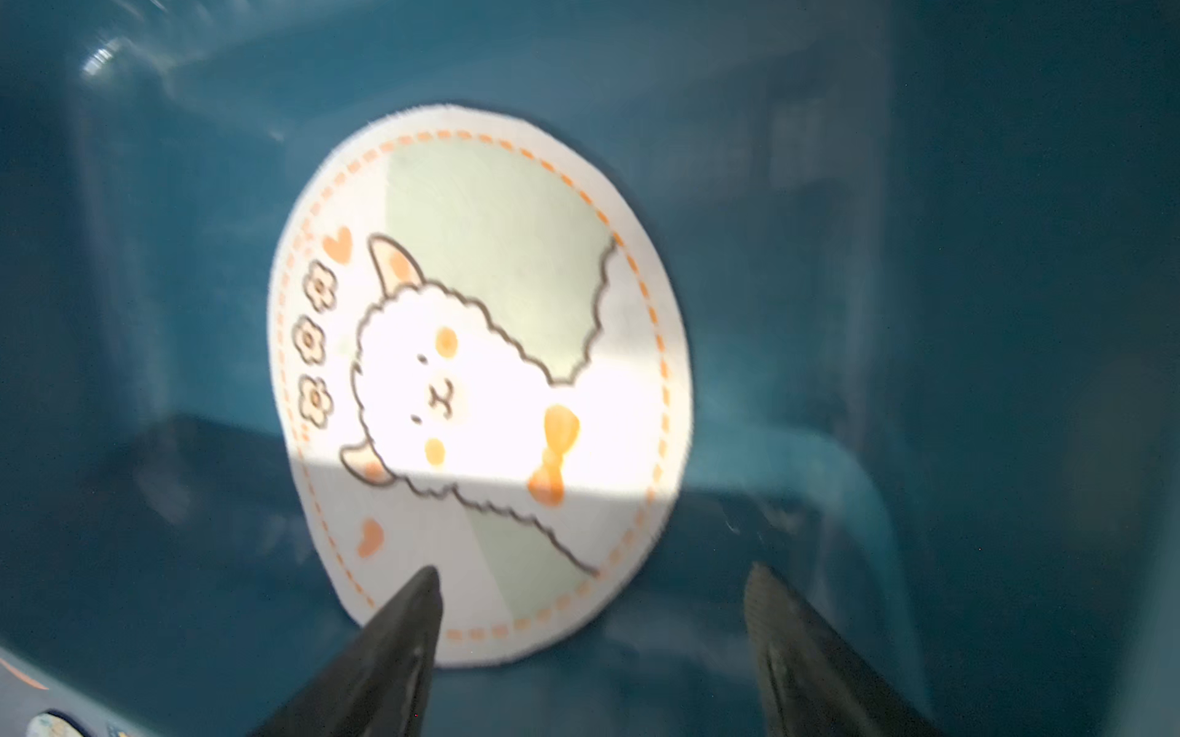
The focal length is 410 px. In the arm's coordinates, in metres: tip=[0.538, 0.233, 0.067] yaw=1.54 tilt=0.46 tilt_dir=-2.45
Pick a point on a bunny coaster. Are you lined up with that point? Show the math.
Bunny coaster: at (481, 377)
Where the gripper would land: (633, 511)
Offset right in the picture ~ -0.054 m
Offset up in the picture ~ 0.039 m
Picture right, in the arm's axes = (cos(yaw), sin(yaw)) = (cos(1.54), sin(1.54)) = (0.031, 1.000)
Picture up, in the arm's axes = (-sin(yaw), cos(yaw)) = (-1.000, 0.031)
Move = offset right * picture right + offset up * picture up = -0.054 * (0.031, 1.000) + 0.039 * (-1.000, 0.031) = (-0.041, -0.053) m
New position = tip + move = (0.538, 0.233) + (-0.041, -0.053) = (0.497, 0.180) m
Distance to move = sqrt((-0.041)**2 + (-0.053)**2) = 0.067 m
Lined up (within 0.02 m)? 0.067 >= 0.02, so no
